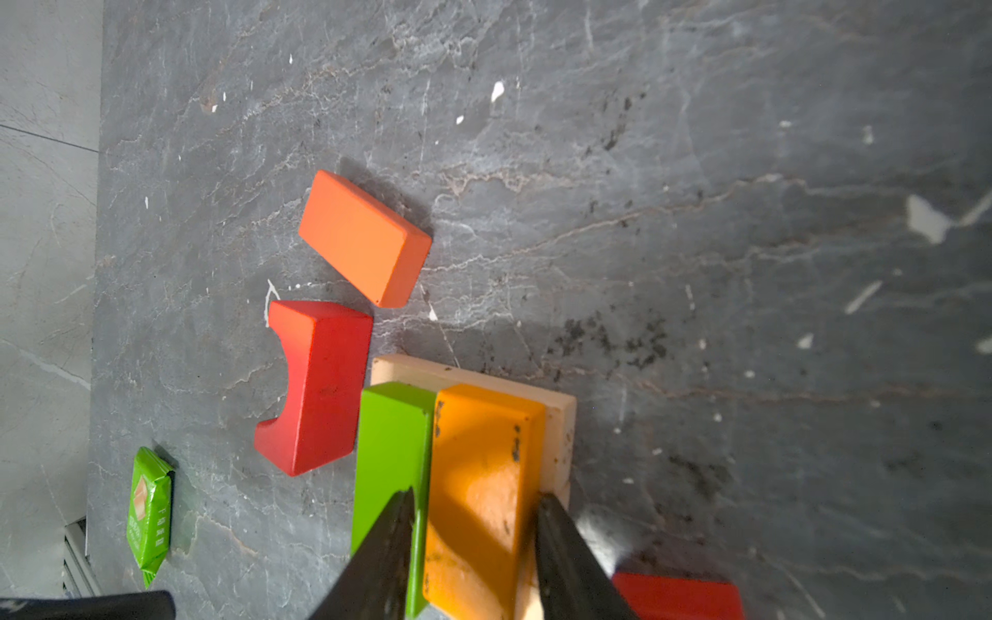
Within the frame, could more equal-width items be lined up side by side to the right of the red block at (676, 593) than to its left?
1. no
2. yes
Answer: 1. no
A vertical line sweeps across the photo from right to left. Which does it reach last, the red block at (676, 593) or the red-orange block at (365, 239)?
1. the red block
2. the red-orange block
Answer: 2. the red-orange block
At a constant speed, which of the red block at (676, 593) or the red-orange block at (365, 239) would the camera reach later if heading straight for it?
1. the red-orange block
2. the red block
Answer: 1. the red-orange block
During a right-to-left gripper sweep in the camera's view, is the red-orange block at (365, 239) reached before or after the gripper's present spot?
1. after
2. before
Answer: 1. after
